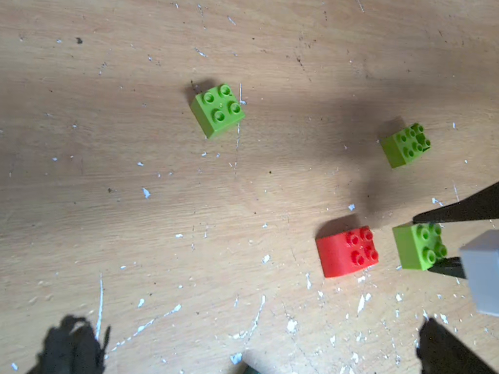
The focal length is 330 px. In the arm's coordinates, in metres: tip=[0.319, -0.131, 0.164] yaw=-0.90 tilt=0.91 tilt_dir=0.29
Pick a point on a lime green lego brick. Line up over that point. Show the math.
Lime green lego brick: pixel (217, 108)
Going straight down, the gripper lands at: (155, 307)
Offset right in the image ≈ 0.032 m
Offset up in the image ≈ 0.140 m
Image right, in the arm's axes = (cos(yaw), sin(yaw)) = (cos(-0.90), sin(-0.90)) = (0.622, -0.783)
Image up, in the arm's axes = (-sin(yaw), cos(yaw)) = (0.783, 0.622)
Move = offset right × image right + offset up × image up = 0.032 × (0.622, -0.783) + 0.140 × (0.783, 0.622) = (0.130, 0.062) m
New position = tip + move = (0.319, -0.131) + (0.130, 0.062) = (0.449, -0.069) m
Distance to move = √(0.130² + 0.062²) = 0.144 m
Already lined up (within 0.02 m)? 0.144 ≥ 0.02, so no
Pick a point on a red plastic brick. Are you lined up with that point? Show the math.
Red plastic brick: pixel (347, 251)
Going straight down, the gripper lands at: (155, 307)
Offset right in the image ≈ 0.153 m
Offset up in the image ≈ 0.038 m
Image right, in the arm's axes = (cos(yaw), sin(yaw)) = (cos(-0.90), sin(-0.90)) = (0.622, -0.783)
Image up, in the arm's axes = (-sin(yaw), cos(yaw)) = (0.783, 0.622)
Move = offset right × image right + offset up × image up = 0.153 × (0.622, -0.783) + 0.038 × (0.783, 0.622) = (0.125, -0.096) m
New position = tip + move = (0.319, -0.131) + (0.125, -0.096) = (0.444, -0.227) m
Distance to move = √(0.125² + (-0.096)²) = 0.158 m
Lined up (within 0.02 m)? 0.158 ≥ 0.02, so no
